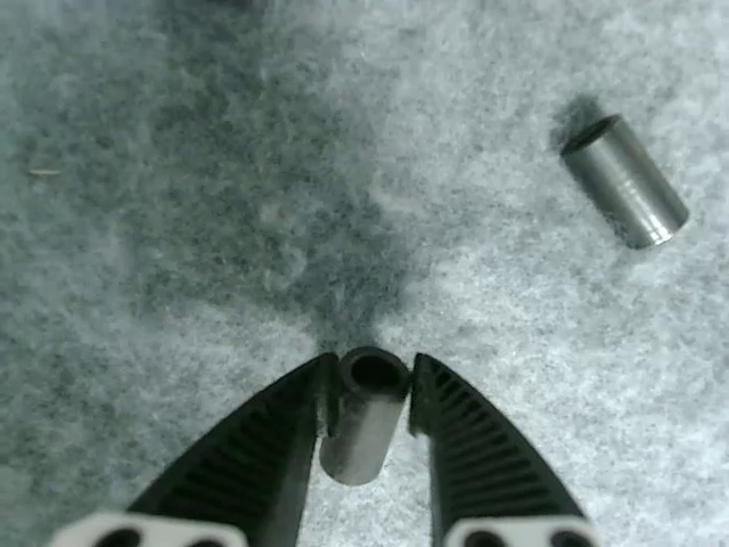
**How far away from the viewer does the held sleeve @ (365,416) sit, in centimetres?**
approx. 11.9 cm

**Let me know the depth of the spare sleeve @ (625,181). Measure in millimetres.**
approx. 135 mm

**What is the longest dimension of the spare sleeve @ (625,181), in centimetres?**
approx. 3.7 cm

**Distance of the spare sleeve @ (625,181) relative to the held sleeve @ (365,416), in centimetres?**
approx. 9.0 cm

